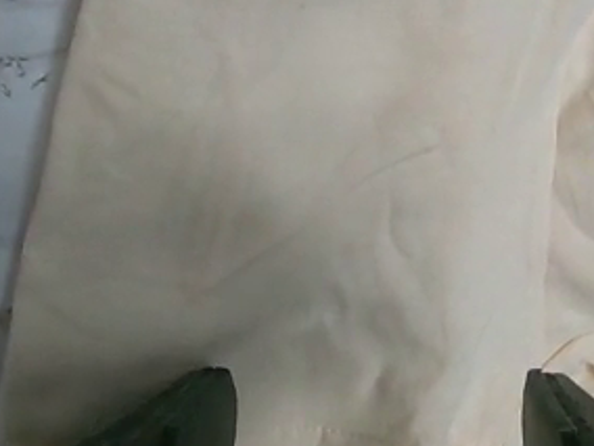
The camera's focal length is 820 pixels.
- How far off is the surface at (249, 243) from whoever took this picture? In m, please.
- I'd estimate 0.149 meters.
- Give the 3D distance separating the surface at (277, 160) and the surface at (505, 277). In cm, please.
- I'd say 7.2 centimeters.
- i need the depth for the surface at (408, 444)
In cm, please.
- 18.2 centimeters from the camera.
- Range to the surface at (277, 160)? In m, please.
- Roughly 0.146 meters from the viewpoint.
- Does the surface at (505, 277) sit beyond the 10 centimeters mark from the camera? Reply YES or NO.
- YES
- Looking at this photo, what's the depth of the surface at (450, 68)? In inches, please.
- Somewhere near 6.3 inches.
